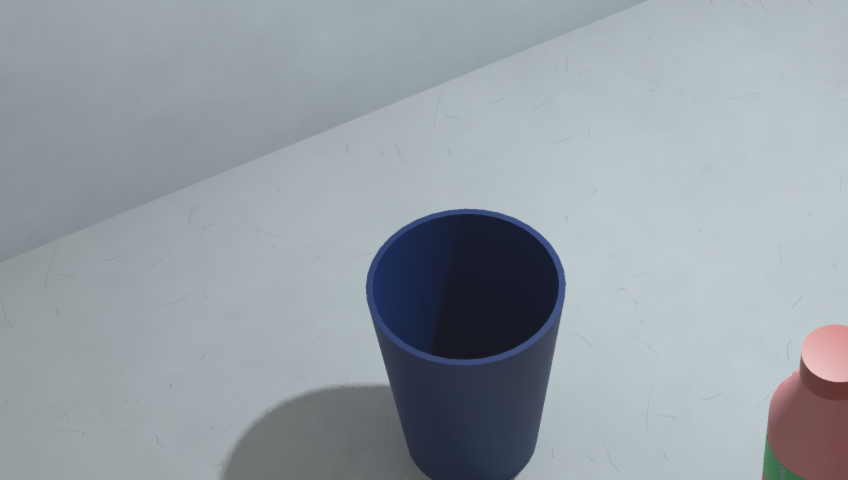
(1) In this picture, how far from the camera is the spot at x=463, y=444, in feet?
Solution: 4.0
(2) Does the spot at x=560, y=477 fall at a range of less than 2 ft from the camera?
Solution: no
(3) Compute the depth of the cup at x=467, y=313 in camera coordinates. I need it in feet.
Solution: 4.2
